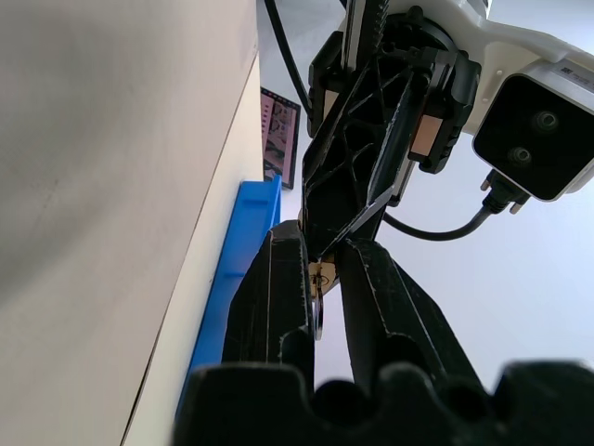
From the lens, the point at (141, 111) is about 24.6 cm away.
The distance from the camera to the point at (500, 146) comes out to 14.9 cm.
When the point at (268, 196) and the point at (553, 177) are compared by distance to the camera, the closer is the point at (553, 177).
